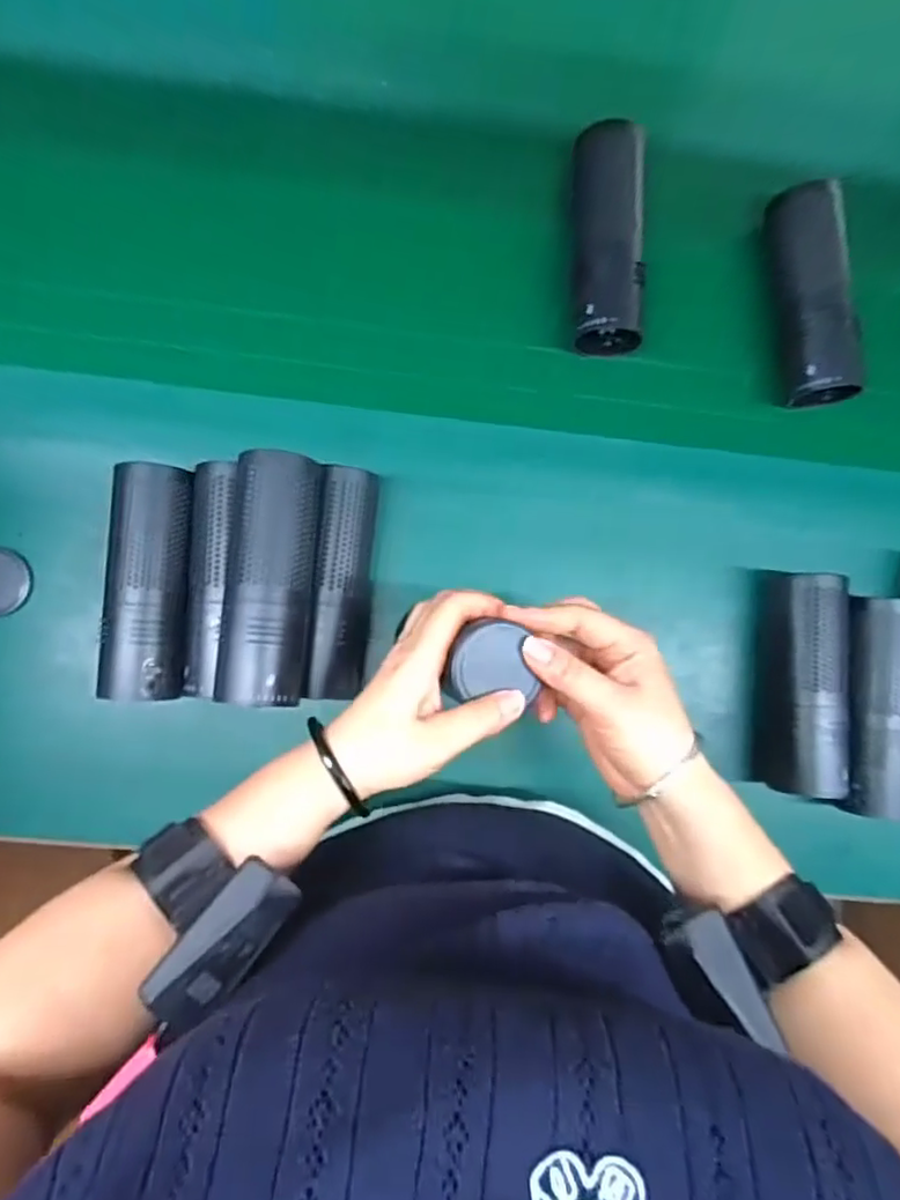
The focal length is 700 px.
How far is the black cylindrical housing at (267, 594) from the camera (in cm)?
46.6
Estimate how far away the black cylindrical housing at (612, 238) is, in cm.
54.5
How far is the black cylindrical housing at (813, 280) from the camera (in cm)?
55.7
